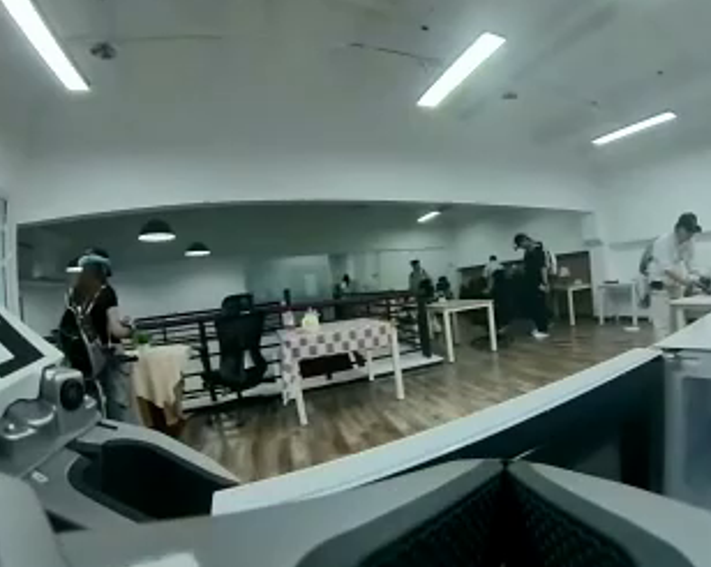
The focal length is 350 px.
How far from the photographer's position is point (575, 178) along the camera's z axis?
4.82 meters

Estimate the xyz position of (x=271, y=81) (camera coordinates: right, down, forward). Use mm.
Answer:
(-1088, -2248, 3957)

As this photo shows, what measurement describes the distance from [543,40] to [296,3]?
237.1 centimetres

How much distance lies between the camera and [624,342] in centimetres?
351.7

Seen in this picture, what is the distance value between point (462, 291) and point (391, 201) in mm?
2116

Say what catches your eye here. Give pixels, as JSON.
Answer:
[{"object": "door", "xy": [462, 443]}]

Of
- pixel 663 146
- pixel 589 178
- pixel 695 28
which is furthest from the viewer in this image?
pixel 589 178

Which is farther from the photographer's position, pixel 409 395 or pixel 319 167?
pixel 319 167

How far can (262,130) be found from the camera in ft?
13.14

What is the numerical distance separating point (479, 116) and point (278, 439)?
14.638 feet

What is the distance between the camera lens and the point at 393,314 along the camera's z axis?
5178 mm

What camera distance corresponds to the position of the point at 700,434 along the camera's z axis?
0.20 meters

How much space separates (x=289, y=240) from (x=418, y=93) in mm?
2956

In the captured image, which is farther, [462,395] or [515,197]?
[515,197]

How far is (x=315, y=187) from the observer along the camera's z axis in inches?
163.41

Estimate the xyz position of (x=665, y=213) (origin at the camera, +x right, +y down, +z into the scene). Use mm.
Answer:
(4400, -1133, 3688)

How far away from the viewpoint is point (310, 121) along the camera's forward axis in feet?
13.42

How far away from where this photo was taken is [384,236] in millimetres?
5924
